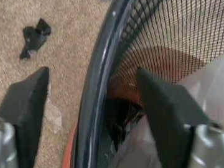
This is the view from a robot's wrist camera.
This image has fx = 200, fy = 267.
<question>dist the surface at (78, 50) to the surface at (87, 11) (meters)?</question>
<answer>0.064 m or so.</answer>
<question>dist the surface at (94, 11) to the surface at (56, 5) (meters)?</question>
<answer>0.074 m or so.</answer>
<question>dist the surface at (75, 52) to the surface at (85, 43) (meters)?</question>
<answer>0.024 m or so.</answer>
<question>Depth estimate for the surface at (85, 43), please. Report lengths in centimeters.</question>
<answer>Approximately 37.5 cm.</answer>
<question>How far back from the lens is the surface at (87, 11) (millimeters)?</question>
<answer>The camera is 389 mm from the surface at (87, 11).</answer>
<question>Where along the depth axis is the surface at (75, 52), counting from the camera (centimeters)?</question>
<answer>Approximately 36.5 cm.</answer>
